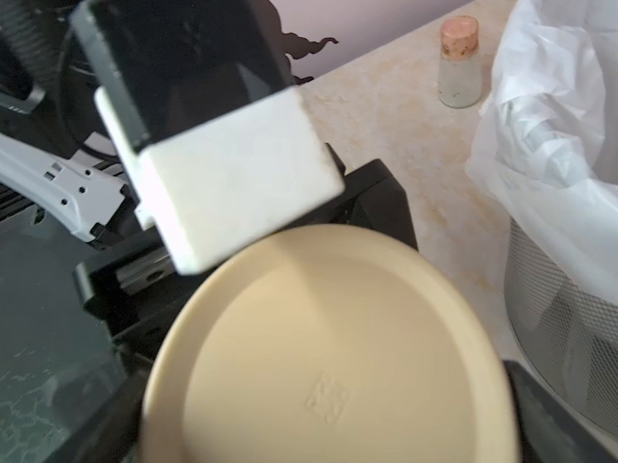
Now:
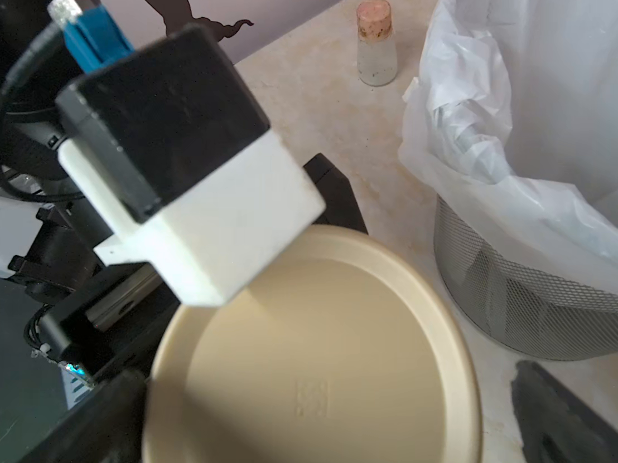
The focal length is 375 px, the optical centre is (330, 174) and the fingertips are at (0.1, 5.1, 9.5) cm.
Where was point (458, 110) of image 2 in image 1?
[530, 104]
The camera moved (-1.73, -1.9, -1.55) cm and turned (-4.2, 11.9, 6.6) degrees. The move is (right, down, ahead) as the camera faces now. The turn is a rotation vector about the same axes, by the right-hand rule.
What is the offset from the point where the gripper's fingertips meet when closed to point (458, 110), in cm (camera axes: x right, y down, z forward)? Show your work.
Same point in image 1: (530, 104)
Lens distortion: small
With the camera's turn undone = (530, 104) rotated by (4.2, -11.9, -6.6) degrees = (431, 65)
Shift in y = 65 - 110 = -45 px
Pixels from centre = 65 - 174 = -109 px
Depth = (focal length · move down - pixels from centre · move ahead) / shift = (375 · (-1.9) - (-109) · (-1.55)) / (-45) = (-712.5 - 168.95) / (-45) = -881.45 / (-45) = 19.6 cm
Right of the camera = (x - centre x) · depth / focal length = (458 - 330) · 19.6 / 375 = 6.7 cm
Down from the camera = (y - centre y) · depth / focal length = (110 - 174) · 19.6 / 375 = -3.3 cm
From the fingertips = (right, down, depth) - fingertips = (6.7, -3.3, 19.6) - (0.1, 5.1, 9.5) = (6.6, -8.4, 10.1) cm
If I closed now, would that point be between the fingertips? no
